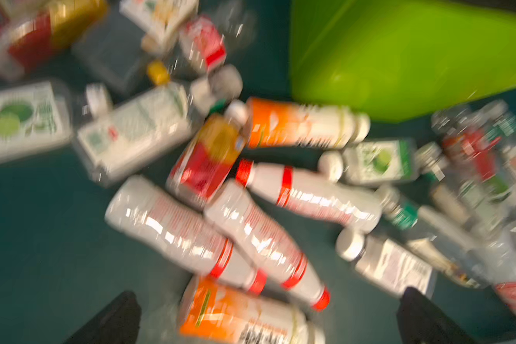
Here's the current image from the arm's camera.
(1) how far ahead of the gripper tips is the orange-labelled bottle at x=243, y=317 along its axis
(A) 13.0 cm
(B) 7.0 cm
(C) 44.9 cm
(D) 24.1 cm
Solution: (A) 13.0 cm
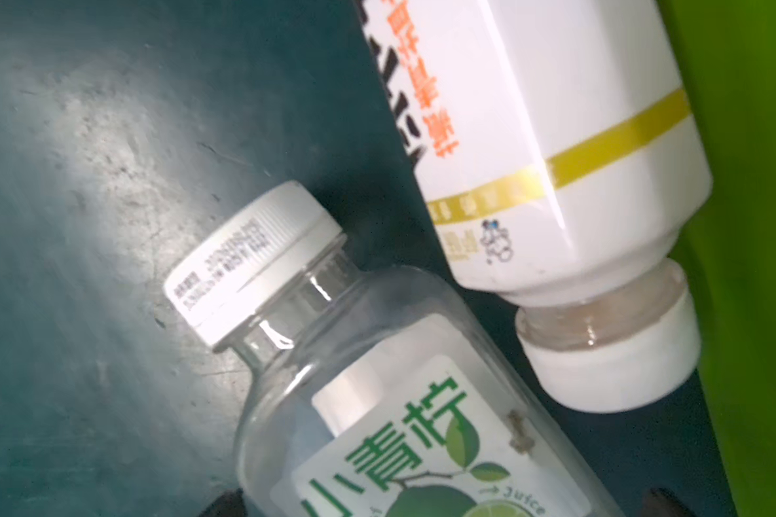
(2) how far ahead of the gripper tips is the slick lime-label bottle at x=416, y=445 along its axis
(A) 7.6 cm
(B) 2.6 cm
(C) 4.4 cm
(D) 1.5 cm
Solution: (D) 1.5 cm
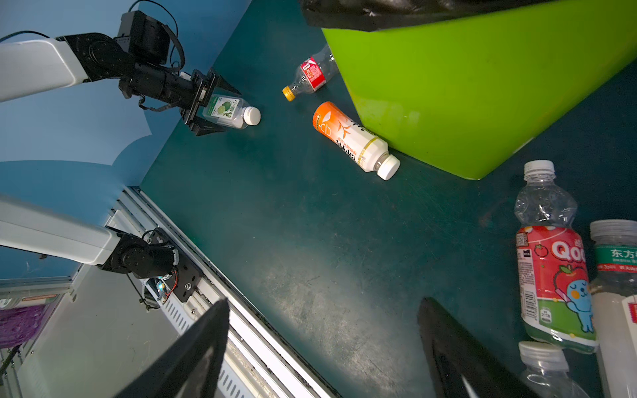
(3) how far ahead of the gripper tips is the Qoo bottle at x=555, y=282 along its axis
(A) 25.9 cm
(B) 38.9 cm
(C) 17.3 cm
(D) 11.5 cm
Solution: (D) 11.5 cm
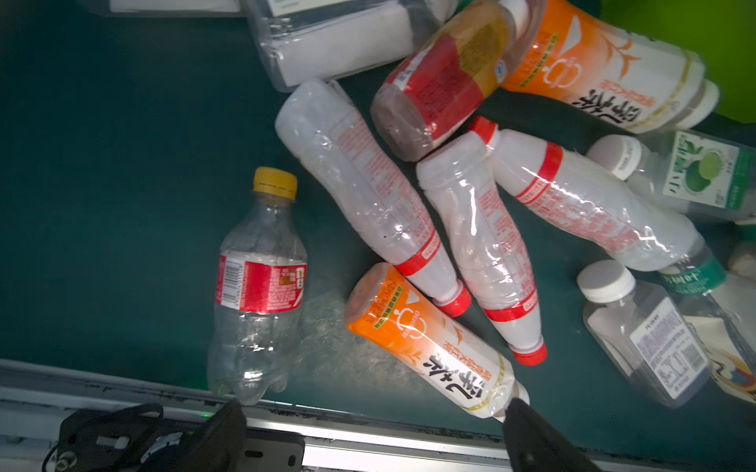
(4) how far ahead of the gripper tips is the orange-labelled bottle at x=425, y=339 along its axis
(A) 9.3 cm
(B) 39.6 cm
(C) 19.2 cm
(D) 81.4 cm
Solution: (A) 9.3 cm
